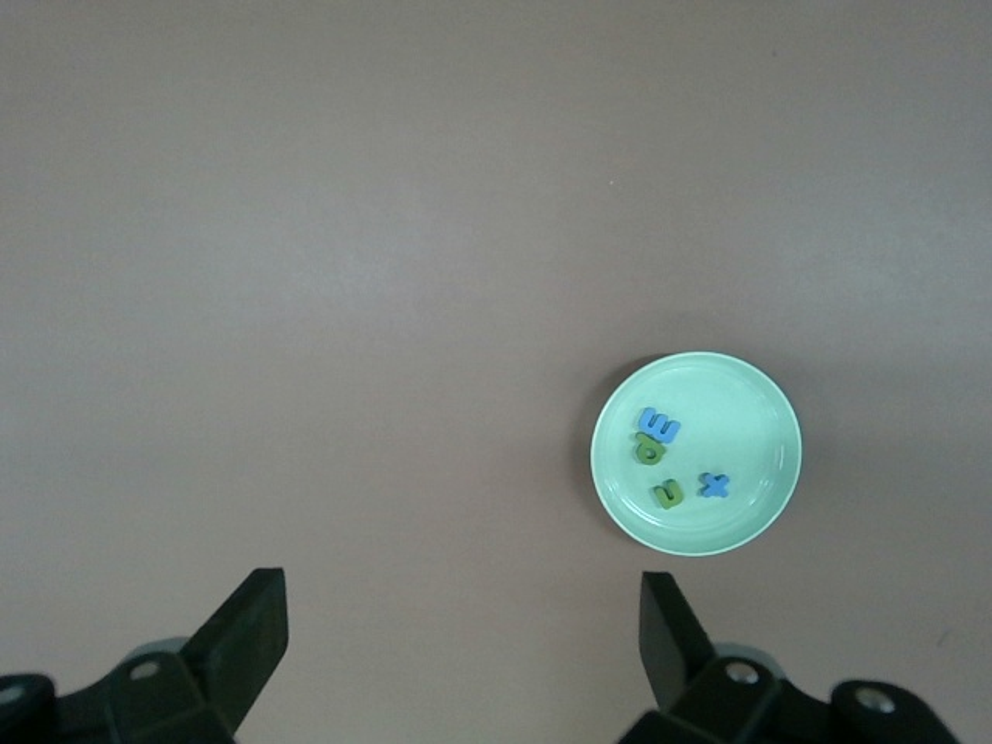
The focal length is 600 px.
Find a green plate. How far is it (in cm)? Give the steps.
Pixel: (768, 406)
Opposite edges: (591, 454), (802, 454)
Size in pixels = 802 − 591 = 211 px
Actual size ≈ 19.9 cm
Distance from the camera = focal length × actual size / size in pixels = 600 × 19.9 / 211 = 56.6 cm
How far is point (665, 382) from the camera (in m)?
0.586
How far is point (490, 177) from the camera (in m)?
0.578
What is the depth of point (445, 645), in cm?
63.7
